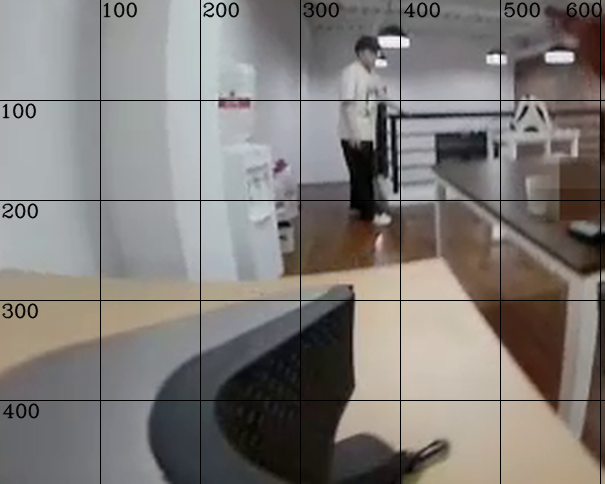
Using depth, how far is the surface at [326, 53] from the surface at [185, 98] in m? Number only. 4.49
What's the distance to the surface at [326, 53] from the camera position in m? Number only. 5.02
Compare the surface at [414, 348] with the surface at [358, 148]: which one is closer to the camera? surface at [414, 348]
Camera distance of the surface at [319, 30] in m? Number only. 4.95
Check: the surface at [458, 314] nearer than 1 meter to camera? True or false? True.
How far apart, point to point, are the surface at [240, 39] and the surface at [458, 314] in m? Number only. 2.71
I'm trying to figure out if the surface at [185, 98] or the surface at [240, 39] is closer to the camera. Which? surface at [185, 98]
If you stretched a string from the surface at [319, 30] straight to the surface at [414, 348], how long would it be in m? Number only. 5.65
